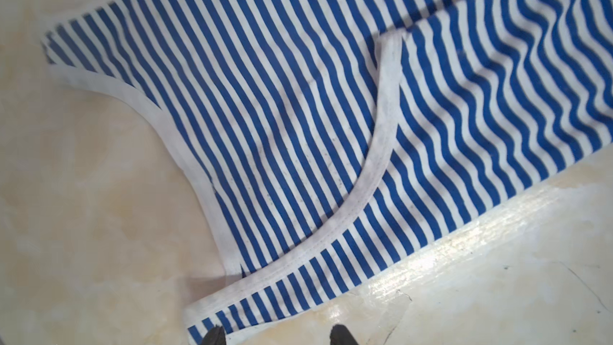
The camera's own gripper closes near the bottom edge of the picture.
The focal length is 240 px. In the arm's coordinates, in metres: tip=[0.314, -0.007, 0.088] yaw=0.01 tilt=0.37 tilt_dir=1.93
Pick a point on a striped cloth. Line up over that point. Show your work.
Striped cloth: at (351, 121)
Going straight down, the gripper lands at: (287, 269)
Gap right in the image ≈ 0.042 m
Gap up in the image ≈ 0.094 m
Image right, in the arm's axes = (cos(yaw), sin(yaw)) = (cos(0.01), sin(0.01)) = (1.000, 0.010)
Image up, in the arm's axes = (-sin(yaw), cos(yaw)) = (-0.010, 1.000)
Move = gap right · image right + gap up · image up = 0.042 · (1.000, 0.010) + 0.094 · (-0.010, 1.000) = (0.041, 0.094) m
Goal = tip + move = (0.314, -0.007) + (0.041, 0.094) = (0.355, 0.087) m
Length of the move = √(0.041² + 0.094²) = 0.103 m
Lined up to begin with (within 0.02 m)? 0.103 ≥ 0.02, so no
